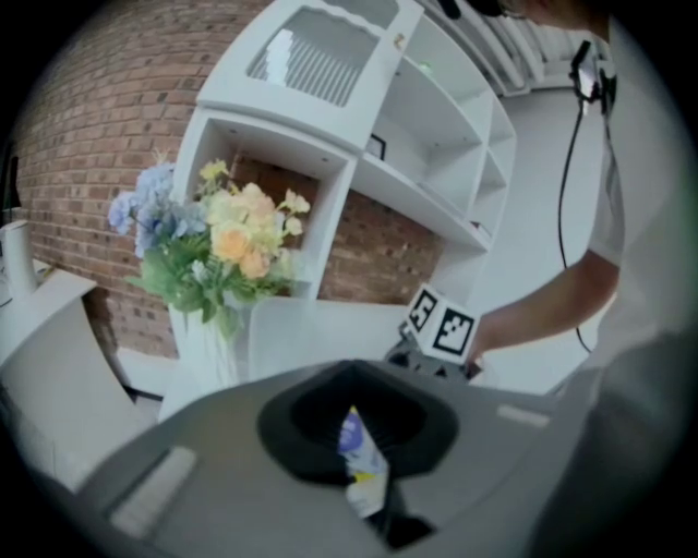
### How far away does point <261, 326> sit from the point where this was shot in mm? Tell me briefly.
From where the picture was taken, point <261, 326> is about 227 millimeters away.

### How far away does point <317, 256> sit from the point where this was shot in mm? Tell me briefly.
From where the picture was taken, point <317, 256> is about 322 millimeters away.

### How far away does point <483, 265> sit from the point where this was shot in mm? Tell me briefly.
From where the picture was taken, point <483, 265> is about 625 millimeters away.

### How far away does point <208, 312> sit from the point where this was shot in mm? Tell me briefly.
From where the picture was taken, point <208, 312> is about 161 millimeters away.

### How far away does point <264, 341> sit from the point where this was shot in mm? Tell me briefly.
From where the picture was taken, point <264, 341> is about 241 millimeters away.

